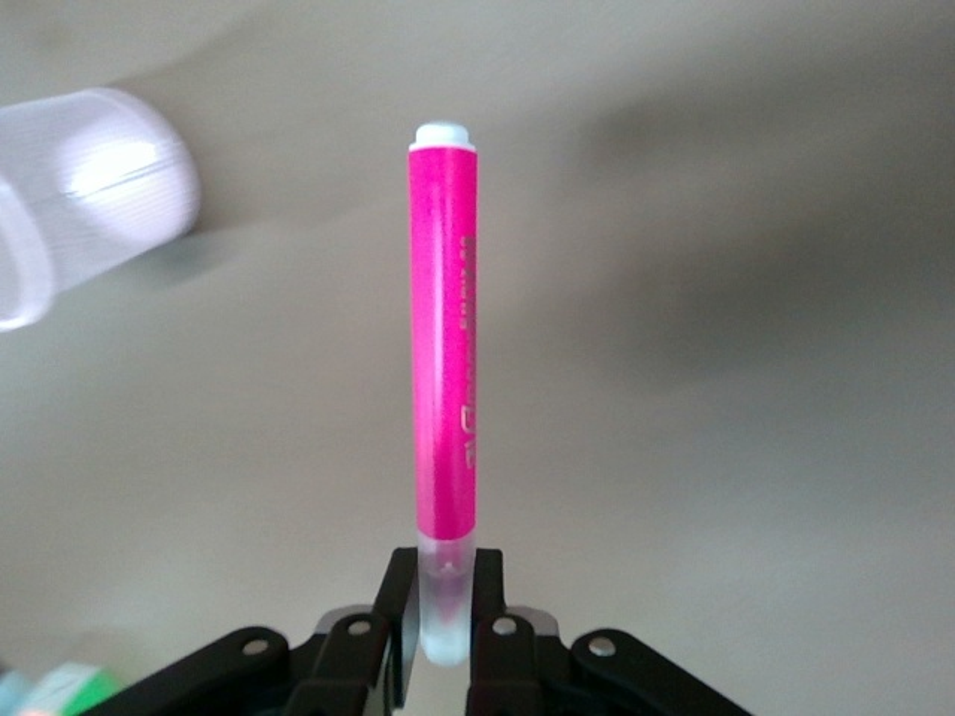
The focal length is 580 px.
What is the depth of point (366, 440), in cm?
36.6
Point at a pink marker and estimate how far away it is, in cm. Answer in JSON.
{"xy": [442, 157], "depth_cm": 11.8}
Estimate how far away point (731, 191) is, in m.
0.236
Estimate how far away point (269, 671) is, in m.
0.106
